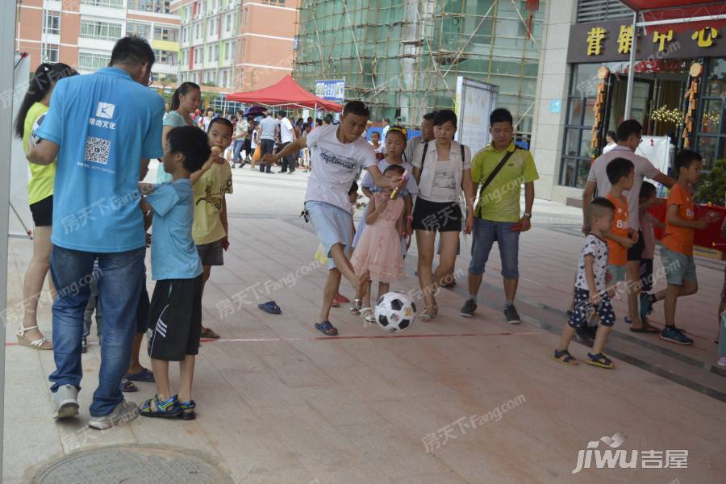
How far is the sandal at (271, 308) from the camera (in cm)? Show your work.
Opposite edges: (258, 307), (280, 307)
Physical size ≈ 18.5 cm
Size in pixels = 280 − 258 = 22 px
Focal length ≈ 800 px
Distance = focal length × physical size ÷ size in pixels = 800 × 18.5 ÷ 22 = 672.7 cm
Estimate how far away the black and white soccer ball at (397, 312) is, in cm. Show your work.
Opposite edges: (374, 312), (416, 312)
Physical size ≈ 28.3 cm
Size in pixels = 416 − 374 = 42 px
Distance = focal length × physical size ÷ size in pixels = 800 × 28.3 ÷ 42 = 539.0 cm
